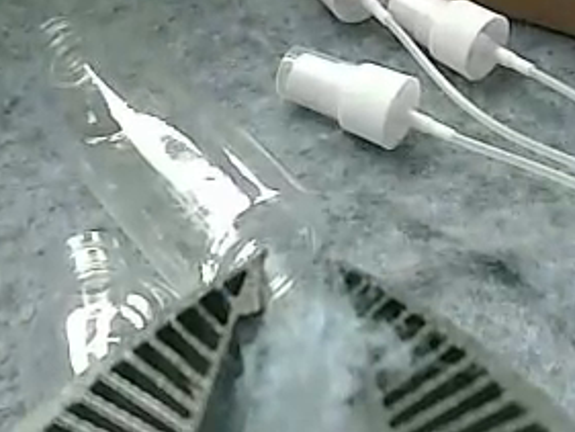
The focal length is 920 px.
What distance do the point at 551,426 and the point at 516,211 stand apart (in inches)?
6.84

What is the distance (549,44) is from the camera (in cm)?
31.2

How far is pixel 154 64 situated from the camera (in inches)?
12.26

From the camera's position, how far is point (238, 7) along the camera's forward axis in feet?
1.089

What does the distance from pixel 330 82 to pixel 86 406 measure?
0.187 metres

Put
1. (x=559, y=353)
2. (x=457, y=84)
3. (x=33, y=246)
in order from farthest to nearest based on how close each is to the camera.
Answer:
1. (x=457, y=84)
2. (x=33, y=246)
3. (x=559, y=353)

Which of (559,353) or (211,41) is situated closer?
(559,353)

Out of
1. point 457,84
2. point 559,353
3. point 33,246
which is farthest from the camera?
point 457,84

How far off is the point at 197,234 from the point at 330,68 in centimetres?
6.6

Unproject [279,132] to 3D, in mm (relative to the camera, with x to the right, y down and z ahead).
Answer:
(-3, -26, 288)

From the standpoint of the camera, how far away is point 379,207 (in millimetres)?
266

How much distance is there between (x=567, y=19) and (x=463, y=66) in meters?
0.045

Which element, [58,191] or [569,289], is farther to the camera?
[58,191]

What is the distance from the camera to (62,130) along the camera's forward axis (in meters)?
0.291

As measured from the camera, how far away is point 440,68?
0.304 meters

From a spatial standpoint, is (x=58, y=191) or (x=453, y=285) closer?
(x=453, y=285)

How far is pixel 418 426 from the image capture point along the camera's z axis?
100mm

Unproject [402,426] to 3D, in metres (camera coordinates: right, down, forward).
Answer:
(0.012, 0.022, 0.100)

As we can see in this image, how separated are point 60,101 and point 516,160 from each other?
0.146 metres

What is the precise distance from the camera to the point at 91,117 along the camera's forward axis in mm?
294

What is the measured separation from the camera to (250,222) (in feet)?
0.866

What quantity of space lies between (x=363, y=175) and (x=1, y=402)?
0.382 feet

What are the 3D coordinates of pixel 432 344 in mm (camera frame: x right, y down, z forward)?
(17, 15, 112)
